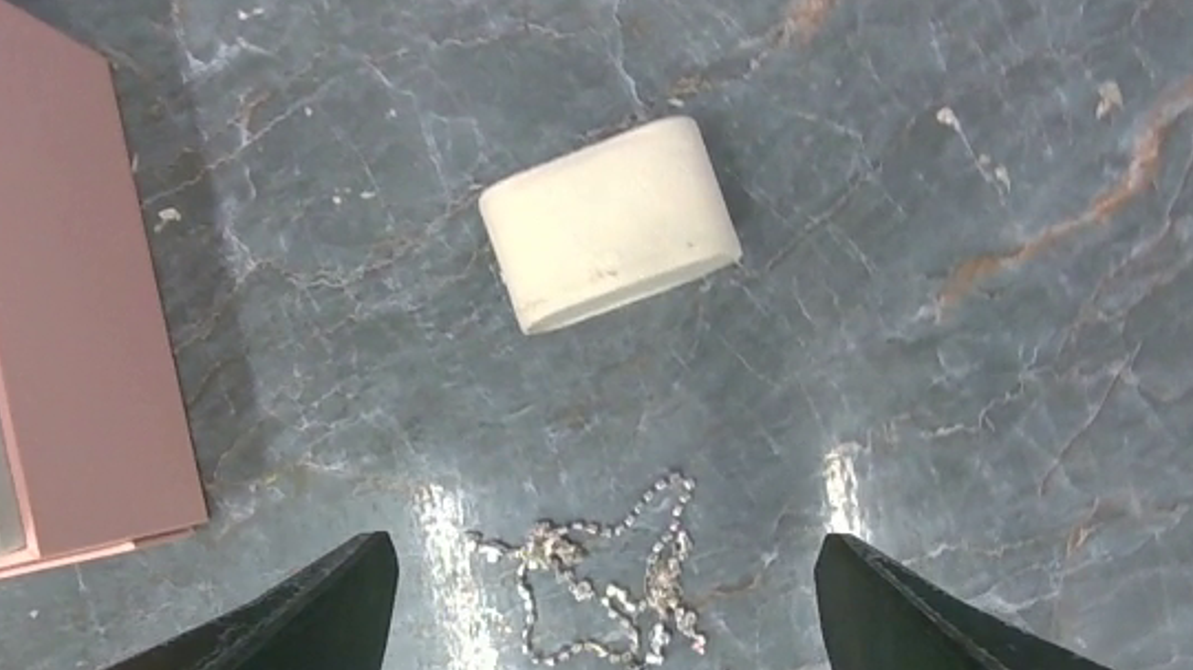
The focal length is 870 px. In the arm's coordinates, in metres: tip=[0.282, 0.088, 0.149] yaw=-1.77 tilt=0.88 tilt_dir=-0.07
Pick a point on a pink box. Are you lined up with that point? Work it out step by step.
Pink box: pixel (54, 450)
Going straight down, the gripper lands at: (674, 494)
Gap right in the picture ≈ -0.169 m
Gap up in the picture ≈ 0.016 m
Picture right, in the arm's axes = (cos(yaw), sin(yaw)) = (cos(-1.77), sin(-1.77)) = (-0.198, -0.980)
Picture up, in the arm's axes = (-sin(yaw), cos(yaw)) = (0.980, -0.198)
Move = gap right × picture right + gap up × picture up = -0.169 × (-0.198, -0.980) + 0.016 × (0.980, -0.198) = (0.049, 0.162) m
New position = tip + move = (0.282, 0.088) + (0.049, 0.162) = (0.331, 0.250) m
Length of the move = √(0.049² + 0.162²) = 0.169 m
Lined up (within 0.02 m)? 0.169 ≥ 0.02, so no
